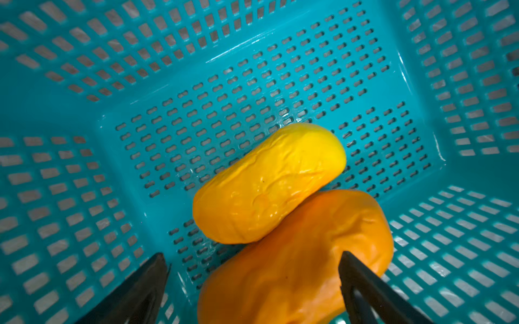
<question>How far should I advance the hand so its fingertips are level with the teal basket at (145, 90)? Report lengths in cm. A rough figure will do. Format: JSON</question>
<answer>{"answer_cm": 10}</answer>
<question>What's the distance from the claw tips to the yellow mango at (242, 204)? Report lengths in cm. A rough figure will do. Format: JSON</question>
<answer>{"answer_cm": 3}</answer>
<question>If you want to line up with the teal basket, is it a left or a right move? Format: JSON</question>
<answer>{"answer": "left"}</answer>
<question>in gripper-cam coordinates, is the teal basket an up move or a down move? Format: JSON</question>
<answer>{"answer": "up"}</answer>
